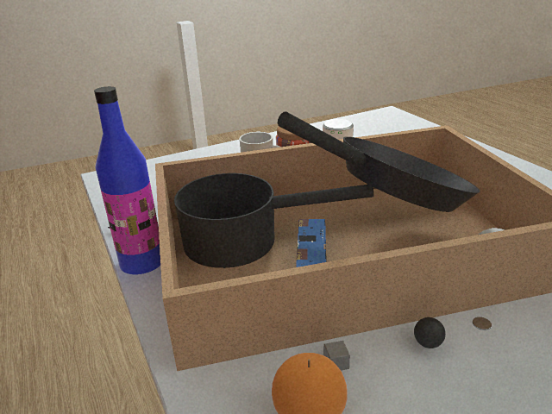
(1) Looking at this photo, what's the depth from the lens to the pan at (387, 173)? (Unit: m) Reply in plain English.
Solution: 0.729 m or so.
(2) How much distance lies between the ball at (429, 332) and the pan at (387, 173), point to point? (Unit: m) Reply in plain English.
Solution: That's roughly 0.237 m.
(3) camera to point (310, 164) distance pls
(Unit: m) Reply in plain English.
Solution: About 0.972 m from the camera.
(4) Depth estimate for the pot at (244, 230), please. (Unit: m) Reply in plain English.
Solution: Around 0.785 m.
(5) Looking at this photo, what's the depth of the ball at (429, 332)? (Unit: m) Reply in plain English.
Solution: Estimated at 0.623 m.
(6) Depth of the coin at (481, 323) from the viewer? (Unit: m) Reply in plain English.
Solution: Estimated at 0.677 m.
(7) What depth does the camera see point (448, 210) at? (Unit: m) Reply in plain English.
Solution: Maybe 0.773 m.
